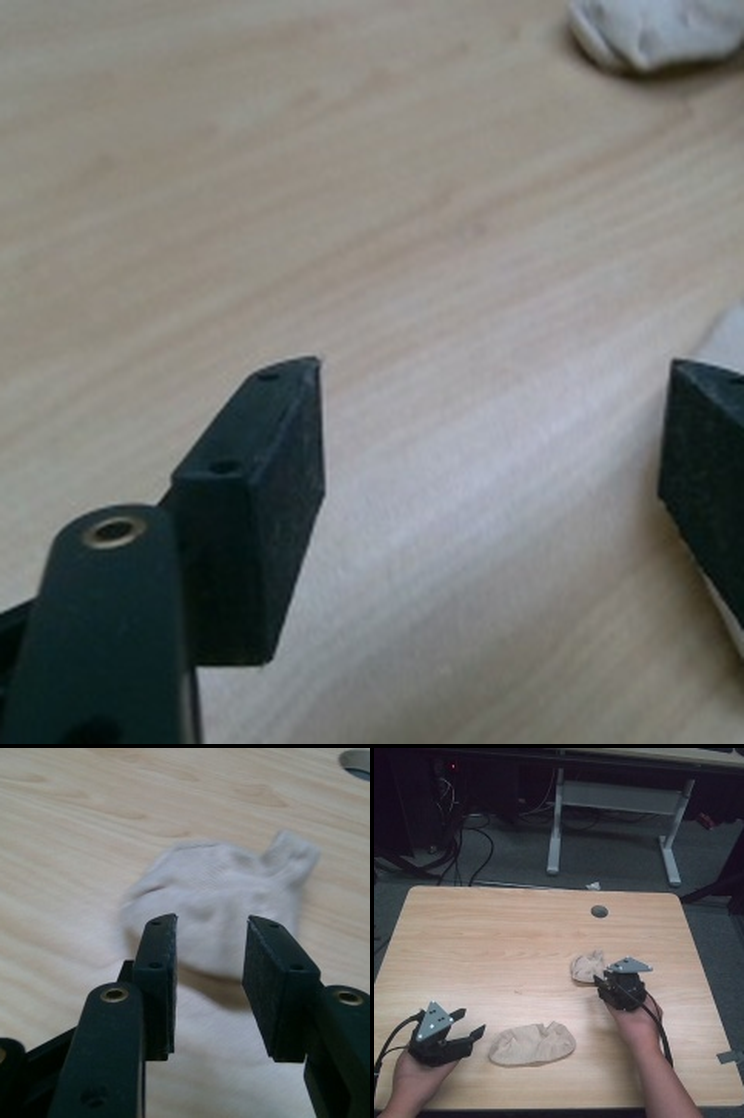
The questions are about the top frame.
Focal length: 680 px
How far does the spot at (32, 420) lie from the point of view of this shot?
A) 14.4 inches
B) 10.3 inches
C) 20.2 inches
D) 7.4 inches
D
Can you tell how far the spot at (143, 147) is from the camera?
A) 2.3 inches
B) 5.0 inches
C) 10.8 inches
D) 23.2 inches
C
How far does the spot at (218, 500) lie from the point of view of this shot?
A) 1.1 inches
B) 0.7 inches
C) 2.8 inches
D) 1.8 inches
C
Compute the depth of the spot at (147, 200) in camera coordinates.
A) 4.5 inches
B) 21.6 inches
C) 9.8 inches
C
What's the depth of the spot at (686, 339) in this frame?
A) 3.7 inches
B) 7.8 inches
B
